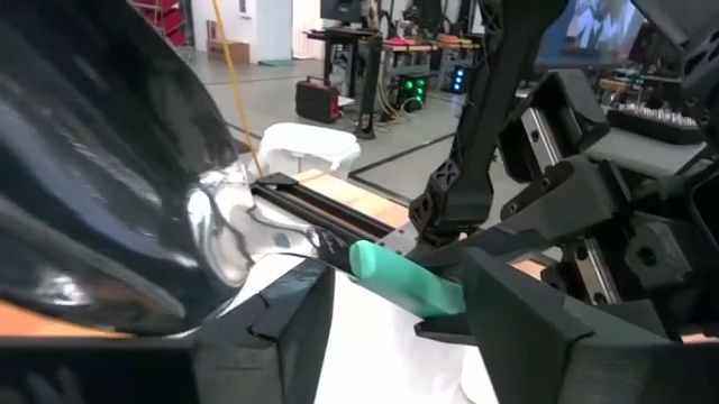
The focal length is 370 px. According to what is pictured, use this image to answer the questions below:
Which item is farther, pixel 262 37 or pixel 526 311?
pixel 262 37

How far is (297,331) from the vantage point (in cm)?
6.6

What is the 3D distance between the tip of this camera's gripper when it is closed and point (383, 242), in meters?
0.458

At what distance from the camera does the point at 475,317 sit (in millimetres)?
95

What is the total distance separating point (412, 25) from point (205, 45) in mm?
3478

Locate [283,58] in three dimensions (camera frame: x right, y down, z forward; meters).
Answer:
(-1.215, -2.258, 5.582)

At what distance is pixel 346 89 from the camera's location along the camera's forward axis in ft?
13.538

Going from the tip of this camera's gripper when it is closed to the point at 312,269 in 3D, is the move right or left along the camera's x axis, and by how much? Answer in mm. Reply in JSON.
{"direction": "left", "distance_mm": 22}

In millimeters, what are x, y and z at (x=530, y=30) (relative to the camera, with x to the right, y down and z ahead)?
(166, -173, 357)

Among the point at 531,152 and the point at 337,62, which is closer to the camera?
the point at 531,152

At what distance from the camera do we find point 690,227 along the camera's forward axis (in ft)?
0.440

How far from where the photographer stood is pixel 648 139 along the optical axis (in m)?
0.806

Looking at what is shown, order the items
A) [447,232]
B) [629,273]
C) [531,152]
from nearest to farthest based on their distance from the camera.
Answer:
[629,273] → [531,152] → [447,232]

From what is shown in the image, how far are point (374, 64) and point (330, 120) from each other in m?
0.725

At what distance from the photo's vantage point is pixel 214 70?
16.777 feet

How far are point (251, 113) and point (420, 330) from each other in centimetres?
387.6

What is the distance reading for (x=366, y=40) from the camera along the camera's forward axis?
372.2 centimetres

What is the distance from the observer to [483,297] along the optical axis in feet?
0.293

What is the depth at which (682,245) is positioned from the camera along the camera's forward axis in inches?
5.07

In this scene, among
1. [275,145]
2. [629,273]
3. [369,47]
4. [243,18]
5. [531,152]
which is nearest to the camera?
[629,273]

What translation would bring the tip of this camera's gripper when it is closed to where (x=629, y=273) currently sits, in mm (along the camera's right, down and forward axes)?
(94, 7, 31)

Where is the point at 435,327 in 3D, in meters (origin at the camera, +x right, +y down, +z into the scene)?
(0.025, 0.042, 0.126)

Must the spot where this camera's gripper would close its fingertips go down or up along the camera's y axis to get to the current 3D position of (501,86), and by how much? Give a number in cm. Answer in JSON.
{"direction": "up", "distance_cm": 14.5}

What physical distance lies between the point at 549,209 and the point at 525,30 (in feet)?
0.948

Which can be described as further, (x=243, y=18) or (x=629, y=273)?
(x=243, y=18)

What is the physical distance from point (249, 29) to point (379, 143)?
11.135 ft

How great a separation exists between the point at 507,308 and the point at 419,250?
449mm
